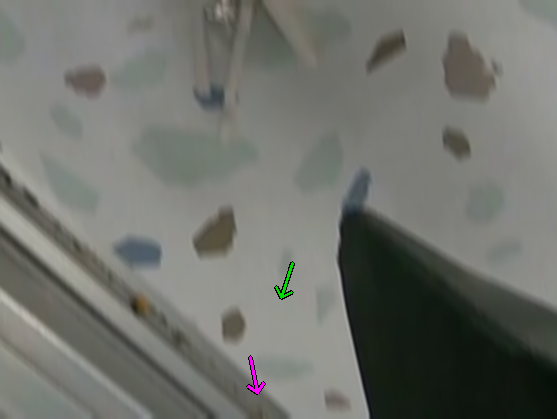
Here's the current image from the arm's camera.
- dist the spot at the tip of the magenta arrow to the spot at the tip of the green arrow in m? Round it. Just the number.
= 0.05
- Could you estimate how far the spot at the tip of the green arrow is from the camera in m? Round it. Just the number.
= 0.25
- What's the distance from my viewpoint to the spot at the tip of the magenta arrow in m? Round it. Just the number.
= 0.28
